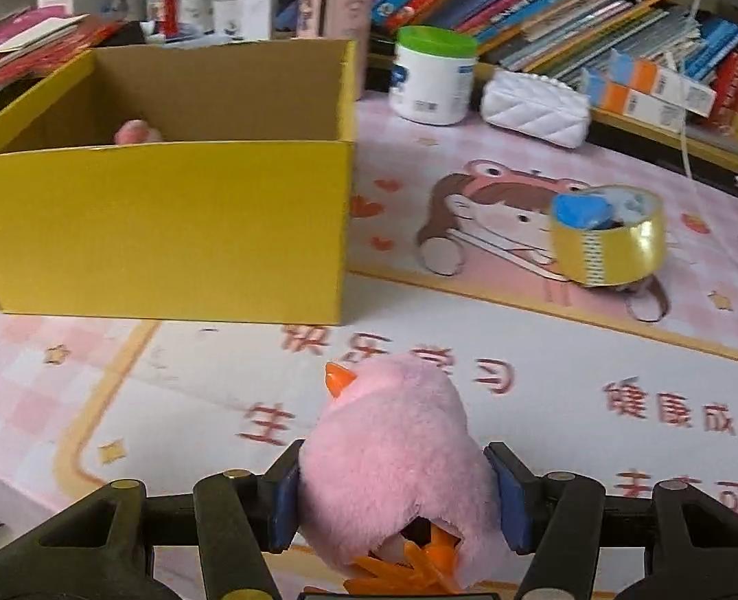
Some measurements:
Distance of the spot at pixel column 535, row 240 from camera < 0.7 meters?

yes

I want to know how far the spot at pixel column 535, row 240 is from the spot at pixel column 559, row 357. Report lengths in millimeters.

Approximately 128 millimeters.

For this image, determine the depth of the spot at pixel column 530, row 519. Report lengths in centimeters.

About 9.2 centimeters.

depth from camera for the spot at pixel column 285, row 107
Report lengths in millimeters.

Somewhere near 419 millimeters.

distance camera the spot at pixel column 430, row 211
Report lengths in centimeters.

Maybe 41.6 centimeters.

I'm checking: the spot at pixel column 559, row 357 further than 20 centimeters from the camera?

yes

